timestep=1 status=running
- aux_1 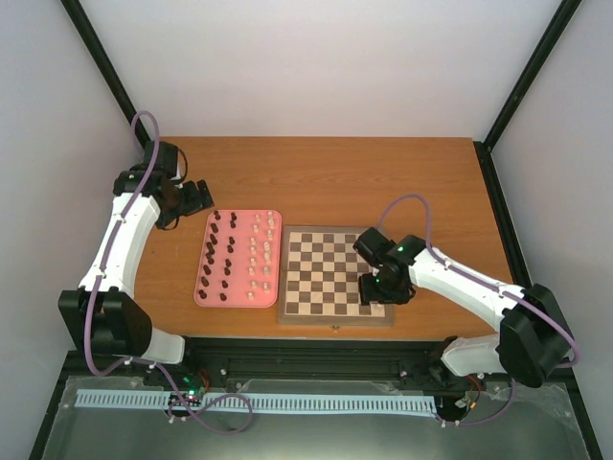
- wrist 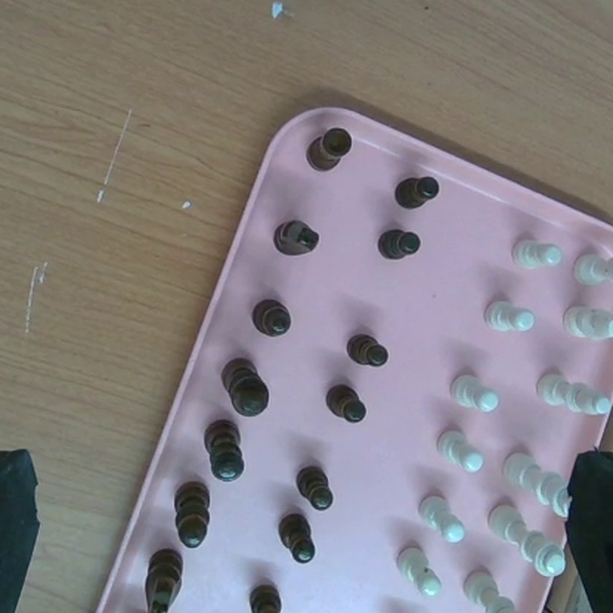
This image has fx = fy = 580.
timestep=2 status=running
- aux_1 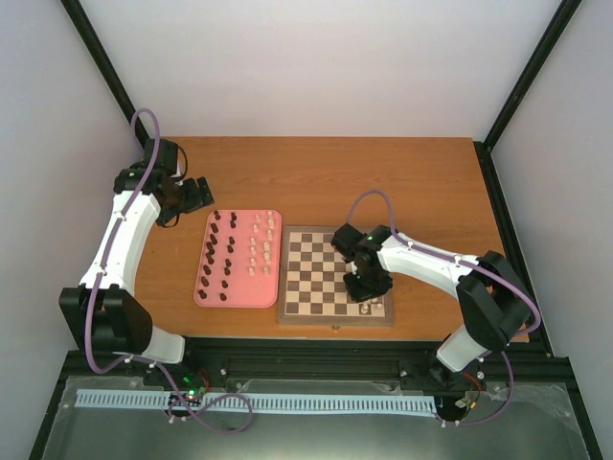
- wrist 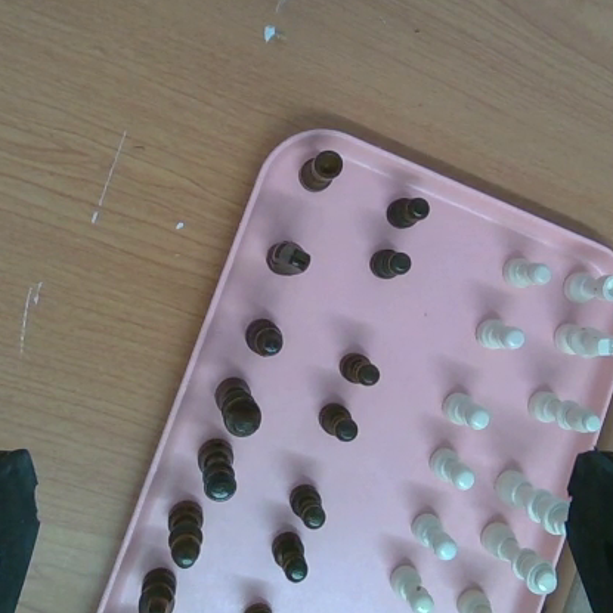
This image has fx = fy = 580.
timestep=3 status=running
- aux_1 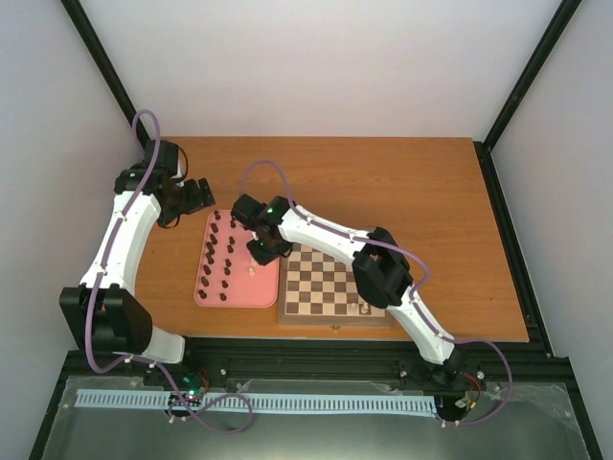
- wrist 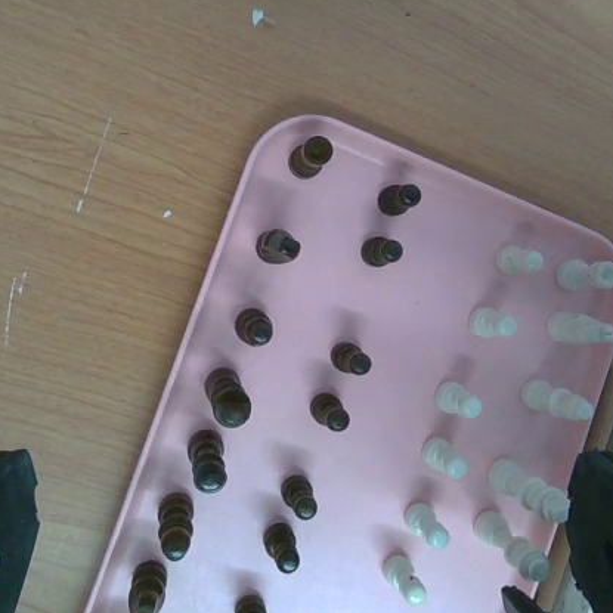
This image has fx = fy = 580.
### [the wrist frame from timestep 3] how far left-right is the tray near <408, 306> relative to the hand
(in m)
Right 0.055 m

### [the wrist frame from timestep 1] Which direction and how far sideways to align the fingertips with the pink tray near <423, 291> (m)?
Right 0.063 m

